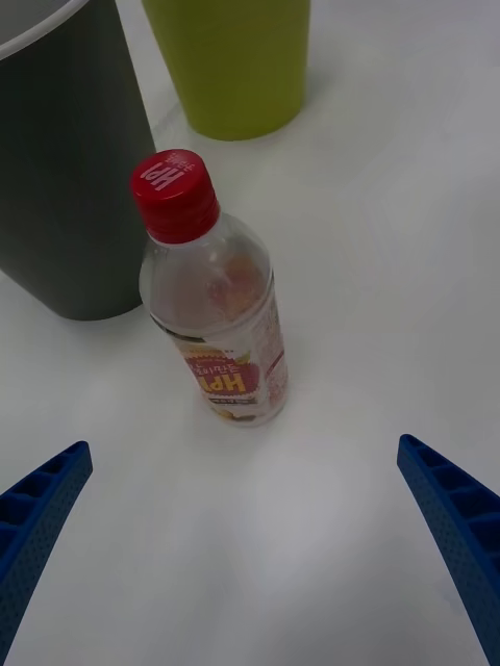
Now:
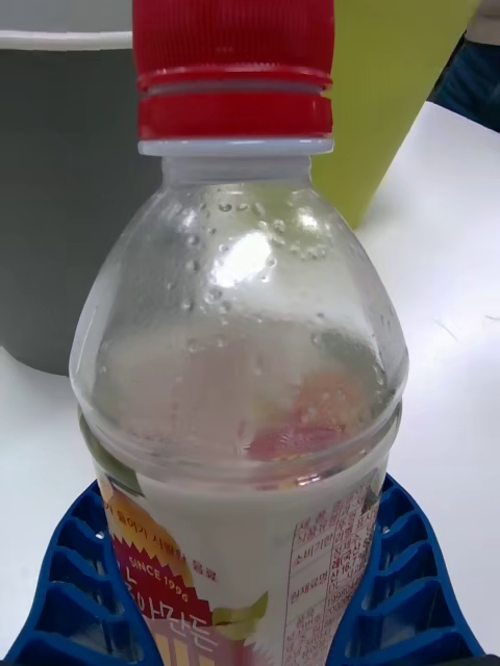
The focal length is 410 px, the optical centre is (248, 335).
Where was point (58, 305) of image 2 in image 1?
[83, 253]
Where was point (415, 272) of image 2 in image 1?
[368, 122]
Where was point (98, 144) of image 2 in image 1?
[56, 110]
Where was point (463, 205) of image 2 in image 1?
[400, 39]
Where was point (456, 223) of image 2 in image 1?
[398, 59]
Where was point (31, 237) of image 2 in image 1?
[43, 203]
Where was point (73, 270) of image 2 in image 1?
[81, 218]
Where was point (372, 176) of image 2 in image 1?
[295, 49]
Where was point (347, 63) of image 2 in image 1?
out of view
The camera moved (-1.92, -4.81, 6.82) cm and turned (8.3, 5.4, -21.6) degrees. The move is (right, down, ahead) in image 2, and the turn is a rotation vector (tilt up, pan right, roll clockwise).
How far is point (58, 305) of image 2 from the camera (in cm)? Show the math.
Same point in image 1: (83, 253)
Lens distortion: small
Corrected for the turn = (83, 253) rotated by (-8.3, -5.4, 21.6) degrees = (75, 248)
Disparity in y = 248 - 305 = -57 px
Pixels from centre = 248 - 335 = -87 px
Depth = (focal length * move down - pixels from centre * move ahead) / disparity = (410 * (-4.81) - (-87) * 6.82) / (-57) = (-1972.1 - (-593.34)) / (-57) = -1378.76 / (-57) = 24.2 cm
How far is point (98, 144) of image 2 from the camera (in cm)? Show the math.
Same point in image 1: (56, 110)
Lens distortion: small
Corrected for the turn = (56, 110) rotated by (-8.3, -5.4, 21.6) degrees = (108, 116)
Disparity in y = 116 - 144 = -28 px
Pixels from centre = 116 - 335 = -219 px
Depth = (focal length * move down - pixels from centre * move ahead) / disparity = (410 * (-4.81) - (-219) * 6.82) / (-28) = (-1972.1 - (-1493.58)) / (-28) = -478.52 / (-28) = 17.1 cm
